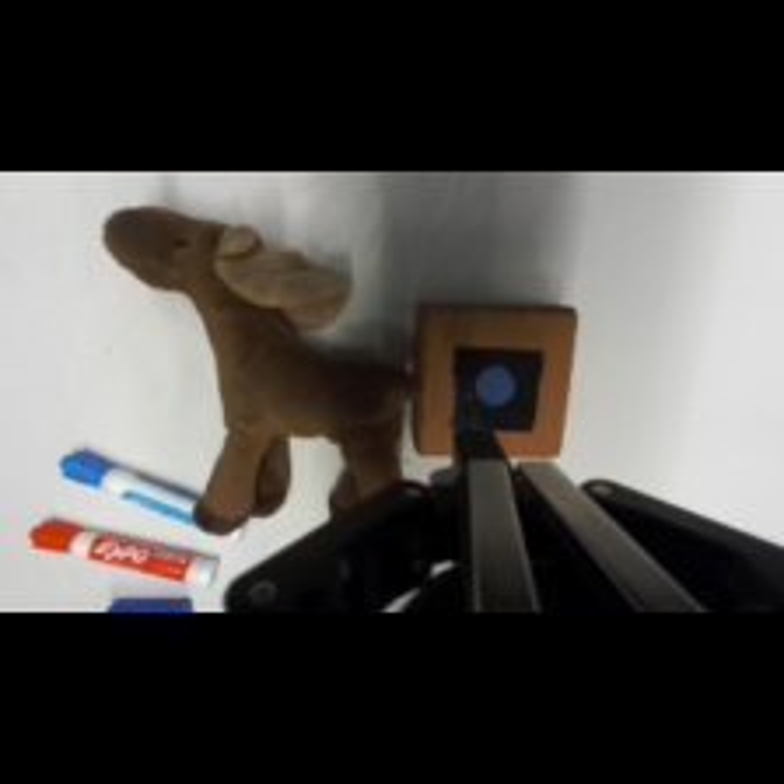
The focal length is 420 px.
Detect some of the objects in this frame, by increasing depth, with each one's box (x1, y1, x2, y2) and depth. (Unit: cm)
1. brown moose plush toy: [105, 210, 416, 536]; 22.3 cm
2. brown wooden block: [413, 304, 578, 458]; 23.1 cm
3. dark blue object: [476, 368, 518, 406]; 23.8 cm
4. blue marker: [60, 452, 200, 528]; 27.3 cm
5. dark blue object: [60, 452, 116, 486]; 27.3 cm
6. red marker: [32, 522, 217, 588]; 28.8 cm

